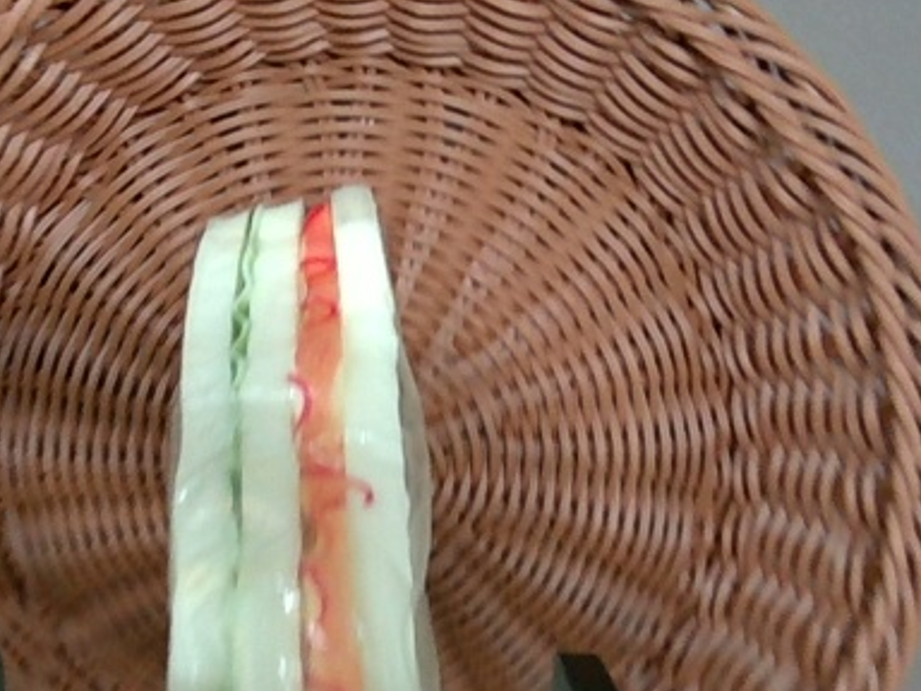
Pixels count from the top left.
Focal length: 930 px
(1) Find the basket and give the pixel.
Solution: (660, 358)
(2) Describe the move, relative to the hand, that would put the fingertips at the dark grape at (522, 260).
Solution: not in this picture
